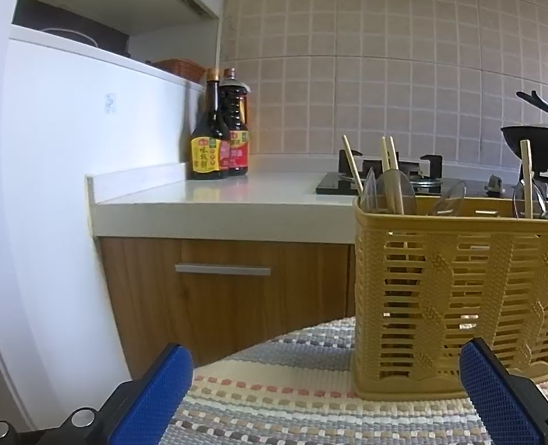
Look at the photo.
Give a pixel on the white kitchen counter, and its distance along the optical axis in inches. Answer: (214, 203), 17.8 inches
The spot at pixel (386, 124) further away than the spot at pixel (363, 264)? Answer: yes
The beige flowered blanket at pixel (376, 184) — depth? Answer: I can't see the beige flowered blanket here.
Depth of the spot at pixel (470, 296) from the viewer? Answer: The spot at pixel (470, 296) sits 7.7 inches from the camera.
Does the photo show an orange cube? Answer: no
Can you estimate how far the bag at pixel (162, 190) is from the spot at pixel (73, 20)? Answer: I don't see any bag in this image.
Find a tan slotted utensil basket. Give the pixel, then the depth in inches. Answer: (467, 299), 7.7 inches
